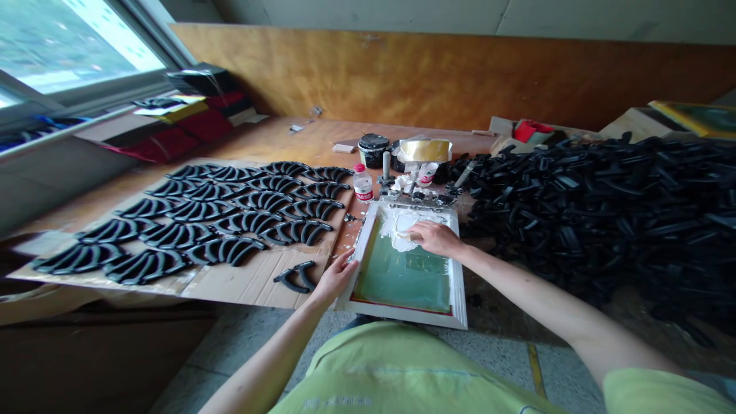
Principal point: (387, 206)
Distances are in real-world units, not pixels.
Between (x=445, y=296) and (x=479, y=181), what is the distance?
0.55m

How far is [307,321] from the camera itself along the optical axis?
0.957ft

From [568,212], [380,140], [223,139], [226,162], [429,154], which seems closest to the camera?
[429,154]

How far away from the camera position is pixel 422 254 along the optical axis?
0.45m

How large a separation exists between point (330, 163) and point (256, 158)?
37.9 centimetres

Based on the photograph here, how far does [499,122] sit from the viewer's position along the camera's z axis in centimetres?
82.1

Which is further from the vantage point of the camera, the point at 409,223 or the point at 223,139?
the point at 223,139

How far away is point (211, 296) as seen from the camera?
46.5cm

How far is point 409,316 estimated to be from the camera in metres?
0.35

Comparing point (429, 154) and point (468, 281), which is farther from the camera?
point (468, 281)

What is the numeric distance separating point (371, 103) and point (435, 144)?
93.5 centimetres

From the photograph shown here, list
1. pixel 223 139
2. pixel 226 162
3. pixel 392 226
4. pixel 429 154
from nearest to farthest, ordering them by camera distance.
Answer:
pixel 429 154 < pixel 392 226 < pixel 226 162 < pixel 223 139

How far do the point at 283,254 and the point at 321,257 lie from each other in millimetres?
118

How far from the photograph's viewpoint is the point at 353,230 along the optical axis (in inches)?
24.34

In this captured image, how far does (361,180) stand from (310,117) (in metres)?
0.99

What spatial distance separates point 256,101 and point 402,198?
1.38 meters

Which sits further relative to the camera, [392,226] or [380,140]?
[380,140]

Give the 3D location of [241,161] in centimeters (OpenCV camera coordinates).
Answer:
(-69.7, -28.7, 85.8)

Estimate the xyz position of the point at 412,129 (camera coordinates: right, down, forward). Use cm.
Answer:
(15.6, -62.1, 108.3)

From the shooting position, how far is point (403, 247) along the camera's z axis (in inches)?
17.93

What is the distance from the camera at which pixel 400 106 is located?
3.352 ft

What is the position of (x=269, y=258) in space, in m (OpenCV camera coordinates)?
(-0.352, 0.207, 0.536)

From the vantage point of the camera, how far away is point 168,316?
36.62 inches
